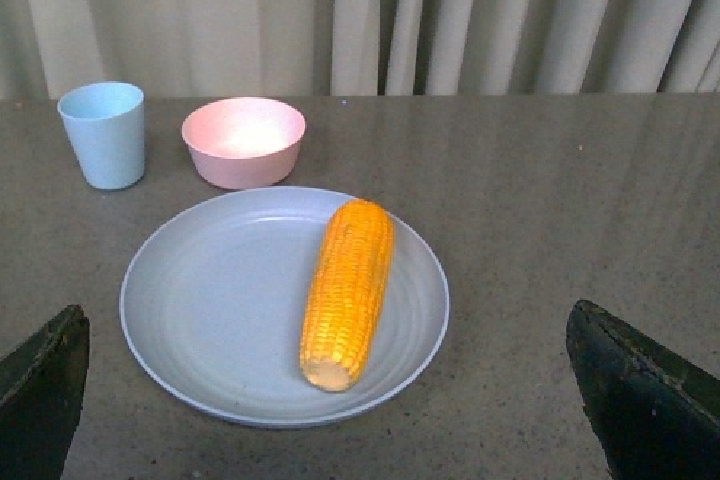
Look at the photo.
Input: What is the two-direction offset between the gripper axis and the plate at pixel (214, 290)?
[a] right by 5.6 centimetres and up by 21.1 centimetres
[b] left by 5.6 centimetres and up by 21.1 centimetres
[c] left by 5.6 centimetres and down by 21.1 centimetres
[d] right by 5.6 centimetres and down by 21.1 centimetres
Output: c
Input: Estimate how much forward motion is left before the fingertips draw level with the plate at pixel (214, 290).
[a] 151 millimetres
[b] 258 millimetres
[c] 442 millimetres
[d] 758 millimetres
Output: b
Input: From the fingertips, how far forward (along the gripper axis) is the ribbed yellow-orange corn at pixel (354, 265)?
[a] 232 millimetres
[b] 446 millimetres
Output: a
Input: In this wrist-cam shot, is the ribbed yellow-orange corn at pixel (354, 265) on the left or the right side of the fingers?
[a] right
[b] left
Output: a
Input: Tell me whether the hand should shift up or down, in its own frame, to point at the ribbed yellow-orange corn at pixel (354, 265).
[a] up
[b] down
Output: b
